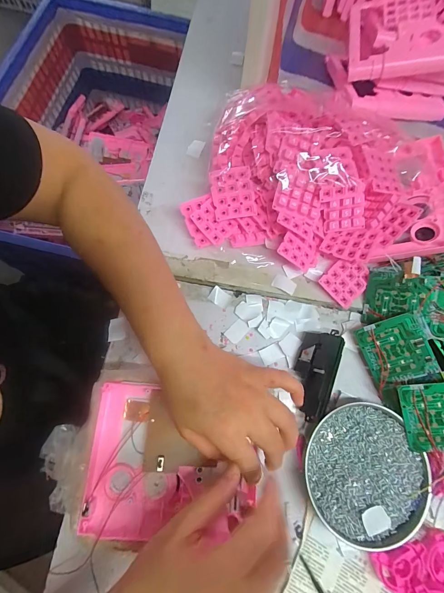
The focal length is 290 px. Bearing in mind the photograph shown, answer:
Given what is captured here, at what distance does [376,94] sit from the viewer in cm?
42.0

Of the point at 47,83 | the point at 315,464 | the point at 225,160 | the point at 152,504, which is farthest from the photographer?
the point at 47,83

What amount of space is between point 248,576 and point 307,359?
20.7 centimetres

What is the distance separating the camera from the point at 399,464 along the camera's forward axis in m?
0.313

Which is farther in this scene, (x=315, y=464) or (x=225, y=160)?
(x=225, y=160)

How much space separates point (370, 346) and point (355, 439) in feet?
0.354

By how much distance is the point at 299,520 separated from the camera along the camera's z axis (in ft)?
1.020

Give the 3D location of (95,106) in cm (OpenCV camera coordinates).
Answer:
(-46.1, -69.0, 104.5)

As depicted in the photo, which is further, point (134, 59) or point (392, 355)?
point (134, 59)

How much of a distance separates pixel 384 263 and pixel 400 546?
0.306 meters

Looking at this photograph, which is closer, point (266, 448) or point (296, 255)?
point (266, 448)

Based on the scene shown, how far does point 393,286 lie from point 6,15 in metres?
2.128

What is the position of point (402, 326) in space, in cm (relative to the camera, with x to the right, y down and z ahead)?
(20.8, 3.5, 33.2)

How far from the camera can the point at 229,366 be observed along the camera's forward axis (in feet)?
0.854

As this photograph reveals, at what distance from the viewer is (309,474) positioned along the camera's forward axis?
31.6 cm

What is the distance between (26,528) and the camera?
1.089 ft

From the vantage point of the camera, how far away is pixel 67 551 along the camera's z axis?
0.288 meters

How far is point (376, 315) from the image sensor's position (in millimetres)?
359

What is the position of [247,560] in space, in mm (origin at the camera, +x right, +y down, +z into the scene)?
(16, 165, 180)

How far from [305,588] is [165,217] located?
0.443 metres

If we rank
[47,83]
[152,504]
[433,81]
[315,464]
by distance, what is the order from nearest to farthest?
[152,504], [315,464], [433,81], [47,83]

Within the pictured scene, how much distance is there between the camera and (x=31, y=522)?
0.336m

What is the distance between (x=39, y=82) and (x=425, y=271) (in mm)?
1184
